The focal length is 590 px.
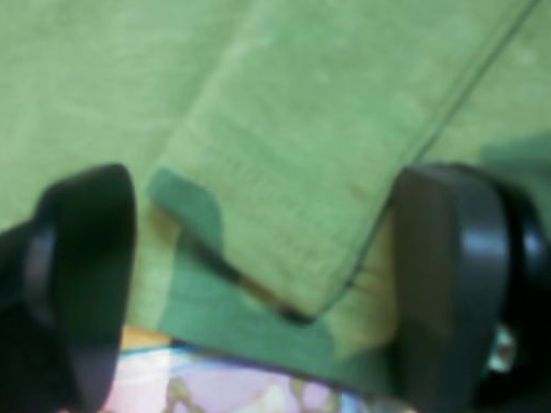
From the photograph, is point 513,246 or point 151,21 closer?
point 513,246

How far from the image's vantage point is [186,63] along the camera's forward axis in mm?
152

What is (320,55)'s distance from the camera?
5.32 inches

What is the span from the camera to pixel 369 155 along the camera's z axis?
13.0cm

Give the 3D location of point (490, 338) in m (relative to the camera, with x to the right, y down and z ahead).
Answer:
(0.030, 0.018, 0.079)

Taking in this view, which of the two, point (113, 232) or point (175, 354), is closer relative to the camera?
point (113, 232)

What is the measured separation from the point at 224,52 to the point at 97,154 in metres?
0.044

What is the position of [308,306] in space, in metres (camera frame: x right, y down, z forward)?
(0.007, 0.022, 0.127)

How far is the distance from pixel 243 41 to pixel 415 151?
48mm

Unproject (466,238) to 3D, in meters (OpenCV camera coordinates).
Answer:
(0.025, 0.004, 0.076)

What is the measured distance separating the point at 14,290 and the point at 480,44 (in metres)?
0.104

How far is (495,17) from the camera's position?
5.01 inches

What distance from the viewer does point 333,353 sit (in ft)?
0.419

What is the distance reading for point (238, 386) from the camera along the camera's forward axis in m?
0.136

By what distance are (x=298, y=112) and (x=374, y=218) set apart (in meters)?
0.030

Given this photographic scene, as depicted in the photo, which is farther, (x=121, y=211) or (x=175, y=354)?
(x=175, y=354)

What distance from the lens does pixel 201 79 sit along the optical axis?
149mm

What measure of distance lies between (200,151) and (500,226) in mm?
78

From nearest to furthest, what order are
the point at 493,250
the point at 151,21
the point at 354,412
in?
the point at 493,250 → the point at 354,412 → the point at 151,21

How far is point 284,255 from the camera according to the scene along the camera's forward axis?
0.424 feet

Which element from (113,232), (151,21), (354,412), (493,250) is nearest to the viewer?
(493,250)

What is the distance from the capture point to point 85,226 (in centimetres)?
9.2

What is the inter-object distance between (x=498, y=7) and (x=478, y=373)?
0.270 ft
